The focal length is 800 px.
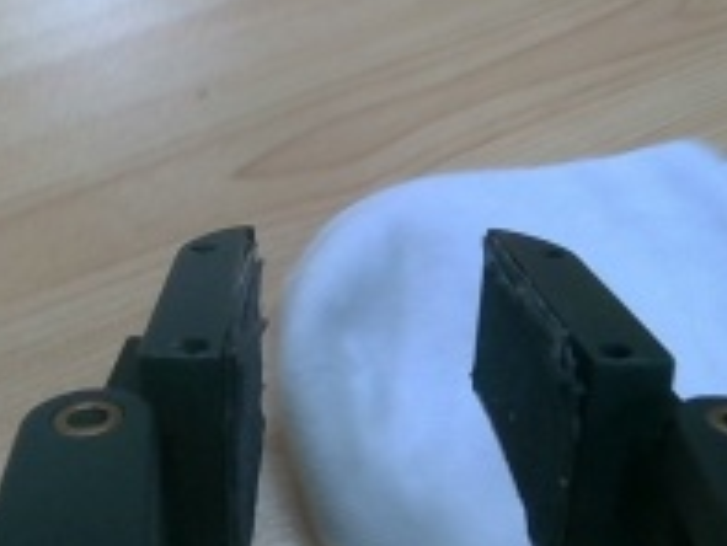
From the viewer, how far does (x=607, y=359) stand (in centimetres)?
7.9

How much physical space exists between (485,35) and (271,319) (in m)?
0.097

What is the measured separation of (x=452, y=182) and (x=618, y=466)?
0.319 feet

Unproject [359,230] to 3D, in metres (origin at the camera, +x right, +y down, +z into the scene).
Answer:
(-0.001, -0.008, 0.154)

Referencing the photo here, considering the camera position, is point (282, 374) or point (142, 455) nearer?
point (142, 455)

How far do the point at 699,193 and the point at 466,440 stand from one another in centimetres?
8.2

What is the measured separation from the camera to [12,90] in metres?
0.171

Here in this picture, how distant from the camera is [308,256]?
154 mm

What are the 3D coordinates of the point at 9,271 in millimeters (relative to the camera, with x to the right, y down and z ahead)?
(-67, 0, 147)

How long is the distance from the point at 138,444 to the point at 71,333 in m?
0.080

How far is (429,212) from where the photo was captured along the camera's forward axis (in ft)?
0.530

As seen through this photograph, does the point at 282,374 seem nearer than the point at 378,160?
Yes

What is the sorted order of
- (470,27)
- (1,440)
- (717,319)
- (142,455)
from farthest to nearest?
(470,27)
(717,319)
(1,440)
(142,455)

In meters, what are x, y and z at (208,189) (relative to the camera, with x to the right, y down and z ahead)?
(-0.032, -0.017, 0.164)

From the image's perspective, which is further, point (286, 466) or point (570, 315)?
point (286, 466)

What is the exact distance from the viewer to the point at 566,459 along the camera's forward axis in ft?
0.270

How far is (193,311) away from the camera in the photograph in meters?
0.086

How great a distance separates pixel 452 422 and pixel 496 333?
32mm

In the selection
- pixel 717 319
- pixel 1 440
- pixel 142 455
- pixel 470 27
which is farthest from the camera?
pixel 470 27

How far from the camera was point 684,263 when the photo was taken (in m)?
0.166

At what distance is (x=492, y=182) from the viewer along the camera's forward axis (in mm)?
172

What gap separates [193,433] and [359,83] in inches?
4.84

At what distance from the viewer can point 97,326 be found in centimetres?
14.4
